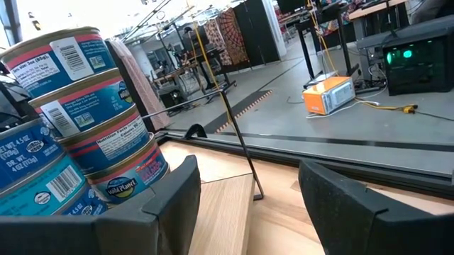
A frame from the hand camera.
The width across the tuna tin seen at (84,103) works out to 4.1 cm.
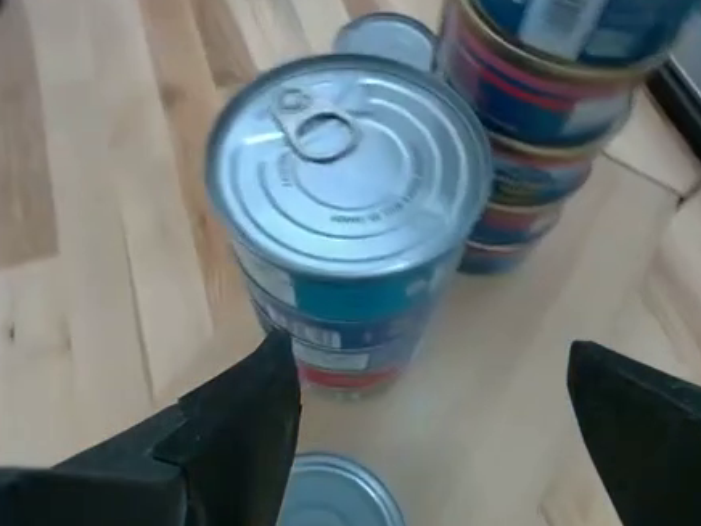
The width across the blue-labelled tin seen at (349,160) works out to 8.5 cm.
